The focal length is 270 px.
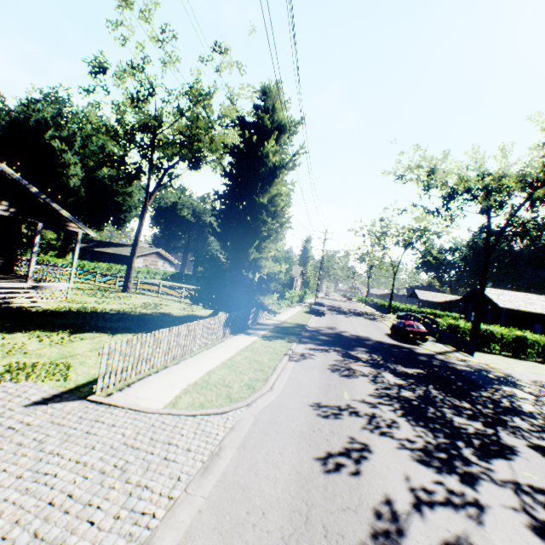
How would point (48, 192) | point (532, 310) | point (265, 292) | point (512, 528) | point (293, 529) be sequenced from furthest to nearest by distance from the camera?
point (48, 192)
point (532, 310)
point (265, 292)
point (512, 528)
point (293, 529)

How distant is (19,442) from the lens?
465 cm

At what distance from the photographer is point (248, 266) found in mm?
15906

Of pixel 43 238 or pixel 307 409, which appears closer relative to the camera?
pixel 307 409

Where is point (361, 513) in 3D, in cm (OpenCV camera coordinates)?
(141, 381, 432)

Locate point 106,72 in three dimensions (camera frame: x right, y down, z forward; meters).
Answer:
(-11.30, -13.56, 18.50)

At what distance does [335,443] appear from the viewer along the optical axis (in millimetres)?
6160

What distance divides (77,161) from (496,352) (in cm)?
5530

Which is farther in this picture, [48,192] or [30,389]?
[48,192]

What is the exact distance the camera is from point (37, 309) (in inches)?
539

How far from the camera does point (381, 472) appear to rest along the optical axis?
17.7 feet

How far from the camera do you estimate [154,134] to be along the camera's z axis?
23.4m

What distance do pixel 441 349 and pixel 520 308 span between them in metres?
15.8

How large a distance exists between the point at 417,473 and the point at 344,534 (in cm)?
259

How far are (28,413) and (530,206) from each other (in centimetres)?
3031

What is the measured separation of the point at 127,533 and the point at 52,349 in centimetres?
786

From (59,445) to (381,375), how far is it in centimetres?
1131

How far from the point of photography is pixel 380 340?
21.8m

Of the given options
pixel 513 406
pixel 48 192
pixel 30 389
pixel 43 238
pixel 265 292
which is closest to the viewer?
pixel 30 389

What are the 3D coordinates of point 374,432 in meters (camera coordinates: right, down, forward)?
(2.60, 4.08, 6.96)

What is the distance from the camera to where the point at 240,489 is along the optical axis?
4.38 meters

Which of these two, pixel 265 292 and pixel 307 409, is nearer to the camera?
pixel 307 409

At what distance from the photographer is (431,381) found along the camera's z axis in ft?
40.3
